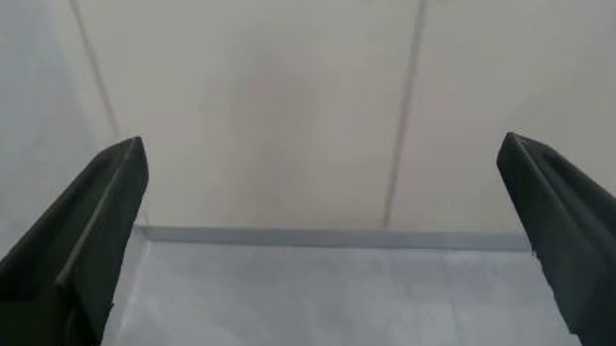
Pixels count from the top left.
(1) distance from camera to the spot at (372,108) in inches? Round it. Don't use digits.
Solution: twenty-five inches
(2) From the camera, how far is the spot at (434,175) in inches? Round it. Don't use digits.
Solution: twenty-eight inches
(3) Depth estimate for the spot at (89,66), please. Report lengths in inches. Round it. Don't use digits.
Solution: twenty-three inches
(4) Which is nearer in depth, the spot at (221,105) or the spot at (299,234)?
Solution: the spot at (221,105)
